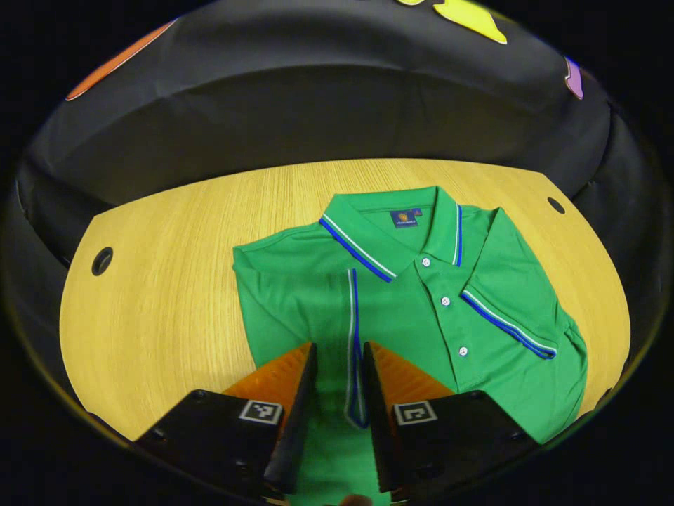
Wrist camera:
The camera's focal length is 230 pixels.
Camera-to-spot at x=316, y=302 range? A rough figure will do. Answer: 19 centimeters
Give the depth of the sleeve cuff @ x=352, y=337 relative to the camera. A rough figure will do. Answer: 17 centimeters
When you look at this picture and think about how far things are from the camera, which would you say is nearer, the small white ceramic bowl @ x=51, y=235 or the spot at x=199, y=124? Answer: not in view
Need to know if the spot at x=404, y=394 is further from the camera than the spot at x=437, y=98. Answer: no
At which pixel can you see the pale wooden table, and how far away, in cm? Answer: x=166, y=294, 18 centimeters
